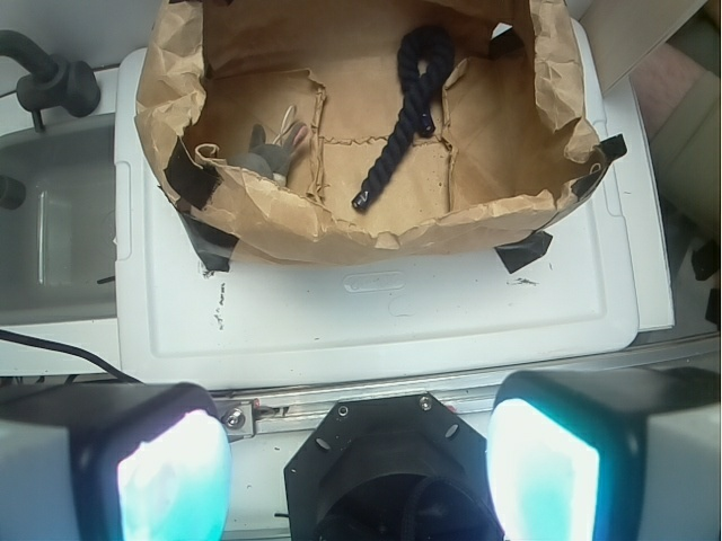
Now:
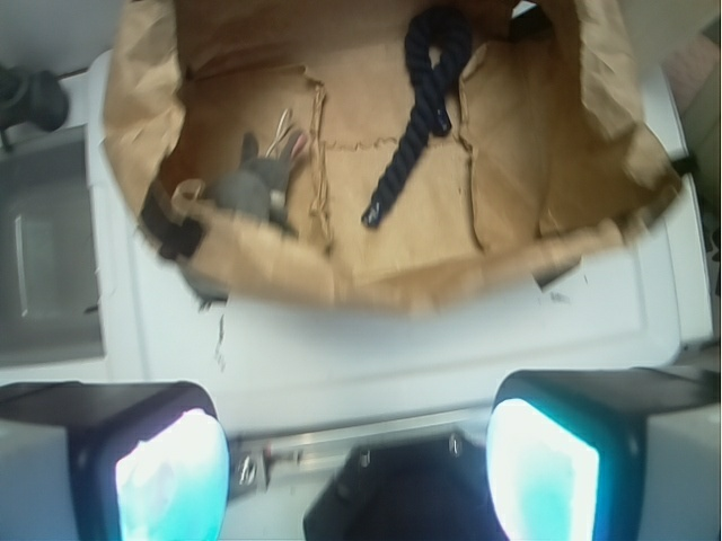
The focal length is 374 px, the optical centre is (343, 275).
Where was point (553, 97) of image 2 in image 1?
[523, 105]
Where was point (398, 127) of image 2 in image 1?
[388, 127]
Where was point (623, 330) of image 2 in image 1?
[585, 316]
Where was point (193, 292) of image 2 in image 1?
[199, 260]
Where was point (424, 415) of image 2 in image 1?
[400, 382]
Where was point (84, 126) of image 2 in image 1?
[112, 114]
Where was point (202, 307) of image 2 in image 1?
[207, 273]
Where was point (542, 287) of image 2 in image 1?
[510, 271]
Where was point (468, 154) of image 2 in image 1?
[449, 153]
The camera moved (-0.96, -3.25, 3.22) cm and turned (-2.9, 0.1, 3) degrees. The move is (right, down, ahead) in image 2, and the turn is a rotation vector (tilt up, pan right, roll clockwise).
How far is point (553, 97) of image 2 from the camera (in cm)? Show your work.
Same point in image 1: (523, 105)
Lens distortion: too large to triangulate
Estimated depth ≈ 23.8 cm
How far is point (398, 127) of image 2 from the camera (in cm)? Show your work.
Same point in image 1: (388, 127)
Lens distortion: small
Without the rotation = (388, 127) rotated by (2.9, -0.1, -3) degrees = (380, 102)
Parallax in y = 102 - 127 = -25 px
Pixels from centre = 102 - 275 = -173 px
Depth = (focal length · move down - pixels from centre · move ahead) / parallax = (374 · (-3.25) - (-173) · 3.22) / (-25) = (-1215.5 - (-557.06)) / (-25) = -658.44 / (-25) = 26.3 cm
